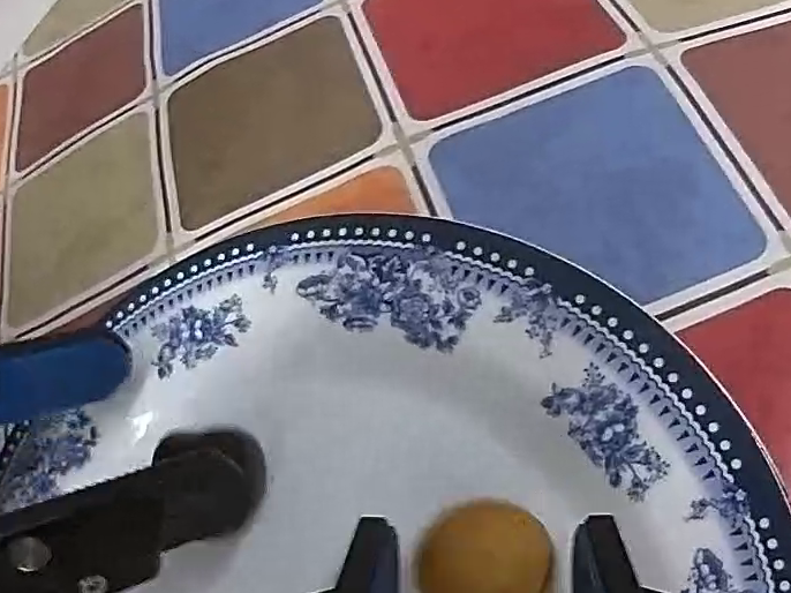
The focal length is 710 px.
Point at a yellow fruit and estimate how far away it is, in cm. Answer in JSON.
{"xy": [483, 564], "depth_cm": 11.9}
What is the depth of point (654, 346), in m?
0.143
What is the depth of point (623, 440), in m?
0.142
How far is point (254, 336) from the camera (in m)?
0.170
